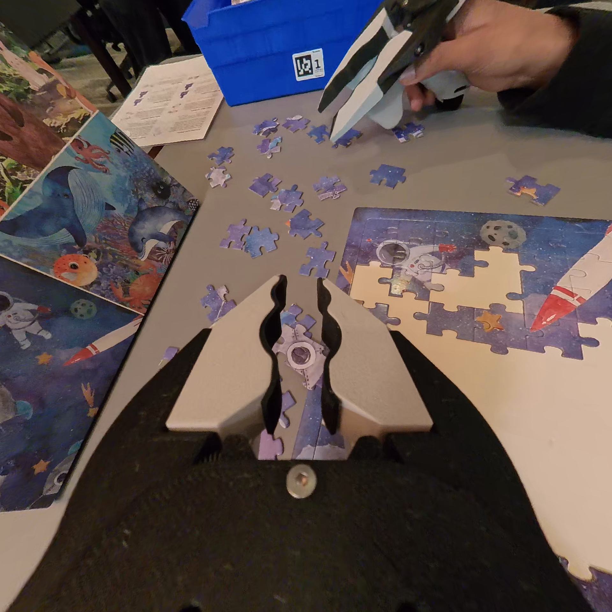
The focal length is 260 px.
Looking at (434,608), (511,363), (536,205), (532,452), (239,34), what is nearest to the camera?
(434,608)

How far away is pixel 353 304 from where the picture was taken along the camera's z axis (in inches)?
4.35

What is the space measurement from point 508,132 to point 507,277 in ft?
0.602

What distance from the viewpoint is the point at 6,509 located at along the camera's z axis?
165 mm

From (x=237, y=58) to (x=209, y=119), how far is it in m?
0.086

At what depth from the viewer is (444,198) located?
0.247m

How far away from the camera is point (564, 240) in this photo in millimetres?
206

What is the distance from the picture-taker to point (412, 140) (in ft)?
0.960

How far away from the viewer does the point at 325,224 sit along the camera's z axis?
0.855 ft

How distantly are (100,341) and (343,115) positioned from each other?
1.025 ft

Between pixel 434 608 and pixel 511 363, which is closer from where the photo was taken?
pixel 434 608

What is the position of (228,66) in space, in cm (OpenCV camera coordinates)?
(-10.7, -33.2, 35.6)

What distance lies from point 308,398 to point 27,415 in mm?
194

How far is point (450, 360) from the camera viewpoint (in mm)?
182

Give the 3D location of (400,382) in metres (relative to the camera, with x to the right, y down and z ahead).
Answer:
(0.028, 0.023, 0.075)

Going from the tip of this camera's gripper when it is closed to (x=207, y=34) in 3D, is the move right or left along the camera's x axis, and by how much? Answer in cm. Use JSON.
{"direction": "left", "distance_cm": 12.4}

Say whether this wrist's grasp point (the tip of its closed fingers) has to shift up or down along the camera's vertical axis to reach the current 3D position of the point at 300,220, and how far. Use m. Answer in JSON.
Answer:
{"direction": "up", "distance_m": 0.075}

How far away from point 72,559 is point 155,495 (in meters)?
0.014

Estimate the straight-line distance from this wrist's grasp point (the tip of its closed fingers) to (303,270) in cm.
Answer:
8.9

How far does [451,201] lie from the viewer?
0.800ft

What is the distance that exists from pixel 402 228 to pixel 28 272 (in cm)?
29.9

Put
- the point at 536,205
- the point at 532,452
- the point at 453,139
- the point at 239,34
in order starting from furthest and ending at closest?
the point at 239,34 → the point at 453,139 → the point at 536,205 → the point at 532,452

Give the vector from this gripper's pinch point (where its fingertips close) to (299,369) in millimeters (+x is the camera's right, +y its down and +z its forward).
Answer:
(-5, 64, 46)

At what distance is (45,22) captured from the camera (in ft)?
0.744

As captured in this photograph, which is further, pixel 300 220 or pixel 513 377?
pixel 300 220

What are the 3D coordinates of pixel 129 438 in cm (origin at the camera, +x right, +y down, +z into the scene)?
(-4.2, 3.1, 6.1)

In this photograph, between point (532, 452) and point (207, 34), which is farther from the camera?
point (207, 34)
